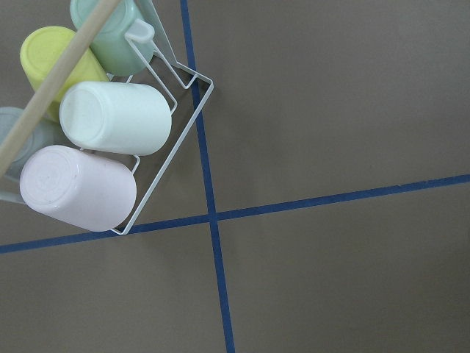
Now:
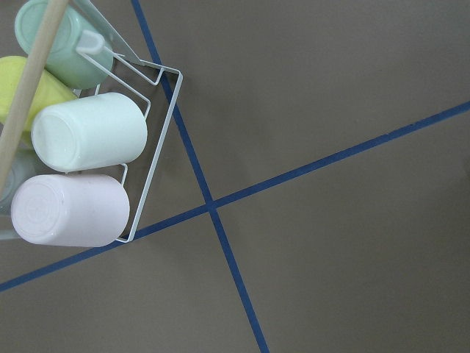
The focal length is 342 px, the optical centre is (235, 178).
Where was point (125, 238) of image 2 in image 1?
[120, 231]
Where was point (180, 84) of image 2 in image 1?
[209, 94]
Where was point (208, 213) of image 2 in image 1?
[208, 224]
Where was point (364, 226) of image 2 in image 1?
[360, 271]
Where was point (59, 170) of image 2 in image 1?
[79, 145]
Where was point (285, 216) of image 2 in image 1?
[284, 244]
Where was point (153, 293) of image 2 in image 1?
[135, 293]
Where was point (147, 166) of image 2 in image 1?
[159, 164]
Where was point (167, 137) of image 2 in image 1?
[185, 141]
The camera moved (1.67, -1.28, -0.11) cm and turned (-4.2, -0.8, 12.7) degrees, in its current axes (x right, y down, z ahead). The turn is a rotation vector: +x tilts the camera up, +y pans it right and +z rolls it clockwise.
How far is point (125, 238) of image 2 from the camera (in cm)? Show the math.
Same point in image 1: (120, 231)
Lens distortion: small
With the camera's turn undone = (120, 231) rotated by (4.2, 0.8, -12.7) degrees = (138, 229)
Disparity in x = 138 - 125 = 13 px
Pixels from centre = 138 - 235 = -97 px
Depth = (focal length * move right - pixels from centre * move ahead) / disparity = (342 * 1.67 - (-97) * (-0.11)) / 13 = (571.14 - 10.67) / 13 = 560.47 / 13 = 43.1 cm
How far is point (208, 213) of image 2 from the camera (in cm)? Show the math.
Same point in image 1: (208, 224)
Lens distortion: small
With the camera's turn undone = (208, 224) rotated by (4.2, 0.8, -12.7) degrees = (221, 203)
Disparity in x = 221 - 208 = 13 px
Pixels from centre = 221 - 235 = -14 px
Depth = (focal length * move right - pixels from centre * move ahead) / disparity = (342 * 1.67 - (-14) * (-0.11)) / 13 = (571.14 - 1.54) / 13 = 569.6 / 13 = 43.8 cm
